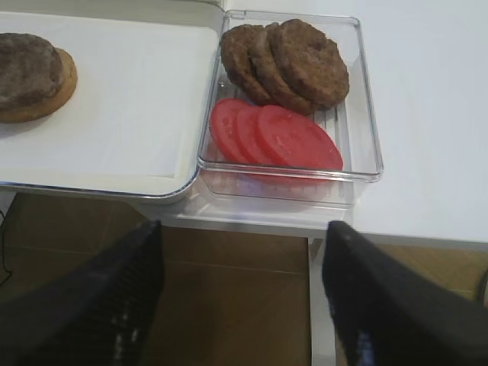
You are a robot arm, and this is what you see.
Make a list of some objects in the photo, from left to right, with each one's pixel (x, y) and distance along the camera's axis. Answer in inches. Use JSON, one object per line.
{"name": "brown burger patty", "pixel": [31, 70], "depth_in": 12.9}
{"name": "white tray", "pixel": [132, 122], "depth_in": 13.6}
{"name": "red tomato slice", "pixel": [223, 116], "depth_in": 11.5}
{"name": "brown burger patty", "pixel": [235, 43], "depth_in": 12.9}
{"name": "red tomato slice", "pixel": [245, 121], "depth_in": 11.7}
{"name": "brown burger patty", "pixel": [268, 72], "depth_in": 12.4}
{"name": "red tomato slice", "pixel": [290, 139], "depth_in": 11.9}
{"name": "brown burger patty", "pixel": [311, 63], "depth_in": 13.1}
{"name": "clear plastic container", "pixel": [351, 125], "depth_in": 13.9}

